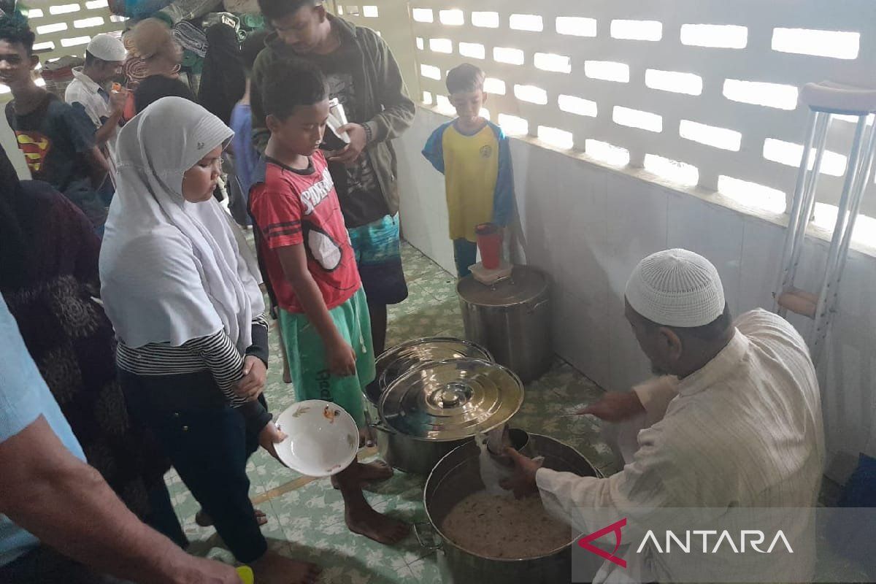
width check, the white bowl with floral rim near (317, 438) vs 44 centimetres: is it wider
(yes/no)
no

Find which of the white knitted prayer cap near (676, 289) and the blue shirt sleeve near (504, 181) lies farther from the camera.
Of the white knitted prayer cap near (676, 289) and the blue shirt sleeve near (504, 181), the one sitting further away is the blue shirt sleeve.

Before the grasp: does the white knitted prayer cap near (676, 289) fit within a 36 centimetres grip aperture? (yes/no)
yes

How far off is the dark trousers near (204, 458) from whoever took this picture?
The z-distance from the camera to the dark trousers near (204, 458) is 187 centimetres.

